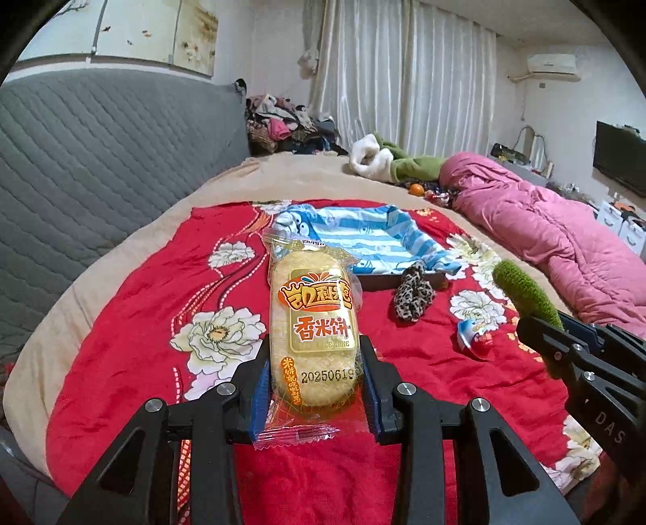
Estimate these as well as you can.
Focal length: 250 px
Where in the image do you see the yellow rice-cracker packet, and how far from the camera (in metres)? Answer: (x=314, y=323), 0.103 m
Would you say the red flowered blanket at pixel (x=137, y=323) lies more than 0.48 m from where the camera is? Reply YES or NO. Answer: NO
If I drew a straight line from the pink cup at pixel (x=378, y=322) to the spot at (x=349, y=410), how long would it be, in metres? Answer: I don't see any pink cup in this image.
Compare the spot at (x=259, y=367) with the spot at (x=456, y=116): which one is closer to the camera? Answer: Closer: the spot at (x=259, y=367)
